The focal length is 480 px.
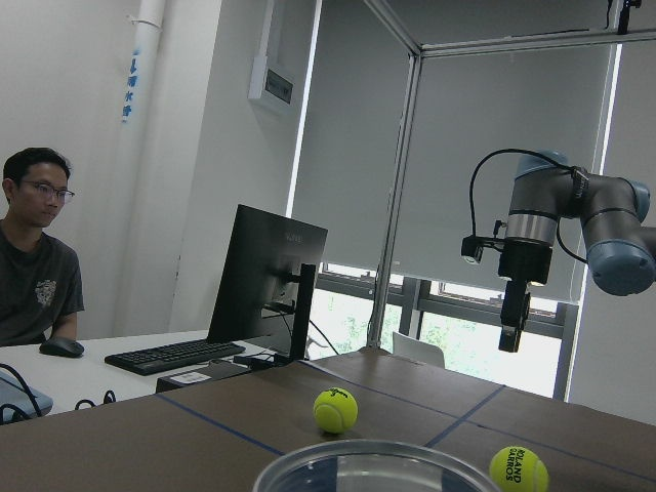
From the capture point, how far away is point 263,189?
9.391ft

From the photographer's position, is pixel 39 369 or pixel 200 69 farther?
pixel 200 69

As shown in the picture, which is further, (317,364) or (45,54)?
(45,54)

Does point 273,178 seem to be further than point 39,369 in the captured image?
Yes

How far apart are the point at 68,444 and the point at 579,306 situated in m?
2.308

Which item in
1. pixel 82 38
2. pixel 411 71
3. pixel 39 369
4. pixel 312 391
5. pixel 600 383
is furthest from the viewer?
pixel 82 38

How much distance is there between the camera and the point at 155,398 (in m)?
0.755

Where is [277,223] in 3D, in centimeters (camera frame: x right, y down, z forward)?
(-12.8, -6.0, 119.6)

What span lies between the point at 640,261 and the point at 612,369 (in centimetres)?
187.8

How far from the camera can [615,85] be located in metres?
2.281

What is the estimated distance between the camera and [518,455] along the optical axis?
0.595 metres

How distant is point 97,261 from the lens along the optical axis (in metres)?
2.484

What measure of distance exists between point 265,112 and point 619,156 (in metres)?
1.865

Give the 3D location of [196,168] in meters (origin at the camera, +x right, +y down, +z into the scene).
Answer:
(-0.656, -0.395, 2.368)

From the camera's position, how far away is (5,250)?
1.484 metres

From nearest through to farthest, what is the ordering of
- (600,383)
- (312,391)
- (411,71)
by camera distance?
(312,391), (411,71), (600,383)

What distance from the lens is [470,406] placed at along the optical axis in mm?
998

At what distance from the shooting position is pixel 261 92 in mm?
2667

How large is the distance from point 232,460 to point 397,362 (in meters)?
0.774

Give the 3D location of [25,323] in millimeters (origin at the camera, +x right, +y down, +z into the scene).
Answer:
(-980, 244, 1535)

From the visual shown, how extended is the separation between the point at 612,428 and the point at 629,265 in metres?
0.553

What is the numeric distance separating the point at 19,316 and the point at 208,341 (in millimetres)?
872

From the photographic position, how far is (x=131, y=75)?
8.086 feet
